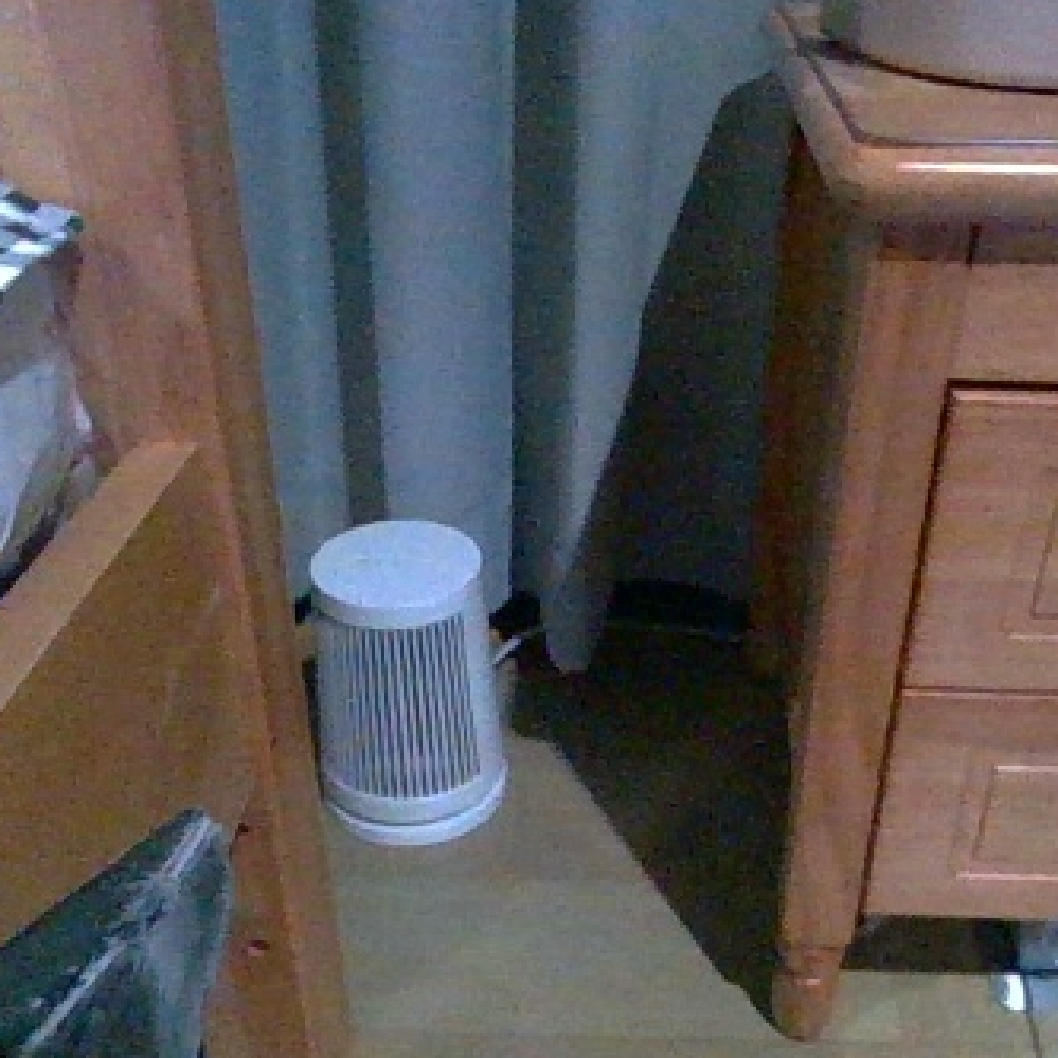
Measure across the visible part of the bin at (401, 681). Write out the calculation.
Actual size ~ 22.2 cm
Edge pixels: (395, 519), (420, 842)
Size in pixels = sqrt((420 - 395)**2 + (842 - 519)**2) = 324 px
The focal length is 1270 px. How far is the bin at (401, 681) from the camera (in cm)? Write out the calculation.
Depth = focal length * actual size / size in pixels = 1270 * 22.2 / 324 = 87.0 cm
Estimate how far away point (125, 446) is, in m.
0.465
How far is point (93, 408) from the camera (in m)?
0.449
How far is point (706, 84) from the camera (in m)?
0.793
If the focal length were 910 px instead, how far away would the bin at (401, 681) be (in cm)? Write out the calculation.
Depth = focal length * actual size / size in pixels = 910 * 22.2 / 324 = 62.4 cm
